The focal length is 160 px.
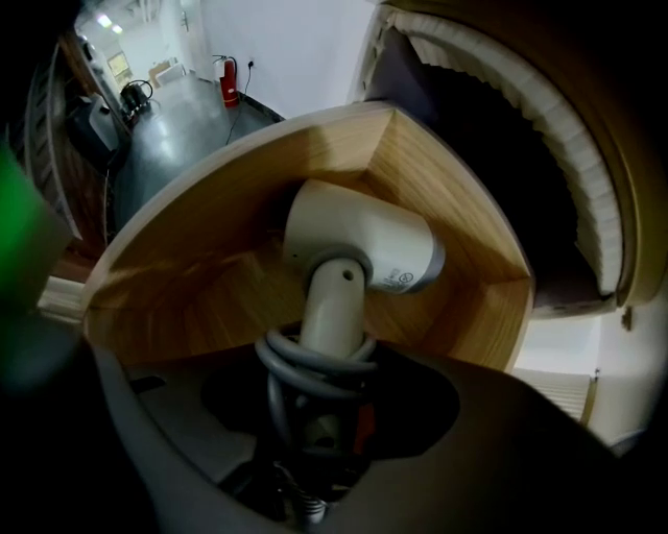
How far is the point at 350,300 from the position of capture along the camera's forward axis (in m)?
0.100

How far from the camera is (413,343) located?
0.524 feet

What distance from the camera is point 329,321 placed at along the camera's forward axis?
91 mm

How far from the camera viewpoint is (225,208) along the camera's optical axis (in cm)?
8.7

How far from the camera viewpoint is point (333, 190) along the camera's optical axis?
0.111 meters

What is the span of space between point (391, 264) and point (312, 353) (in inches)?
3.15

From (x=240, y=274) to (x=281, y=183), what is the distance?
0.095 m

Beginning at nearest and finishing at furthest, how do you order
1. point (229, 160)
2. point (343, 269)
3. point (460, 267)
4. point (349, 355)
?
point (229, 160), point (349, 355), point (343, 269), point (460, 267)

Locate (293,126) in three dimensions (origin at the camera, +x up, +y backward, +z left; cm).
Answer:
(7.9, -7.4, 2.3)

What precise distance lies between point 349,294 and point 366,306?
0.229 ft

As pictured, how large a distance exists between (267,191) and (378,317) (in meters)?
0.156

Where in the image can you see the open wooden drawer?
(208,261)

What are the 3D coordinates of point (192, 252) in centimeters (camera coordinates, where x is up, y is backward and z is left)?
(0.7, -9.2, 10.2)

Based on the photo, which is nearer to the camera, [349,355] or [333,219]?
[349,355]

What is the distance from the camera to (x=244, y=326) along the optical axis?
0.441 feet

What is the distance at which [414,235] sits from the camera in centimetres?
11.2

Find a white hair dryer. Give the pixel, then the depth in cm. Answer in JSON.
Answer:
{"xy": [359, 245], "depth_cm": 10.9}

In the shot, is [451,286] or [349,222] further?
[451,286]

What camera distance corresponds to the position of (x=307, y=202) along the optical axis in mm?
107
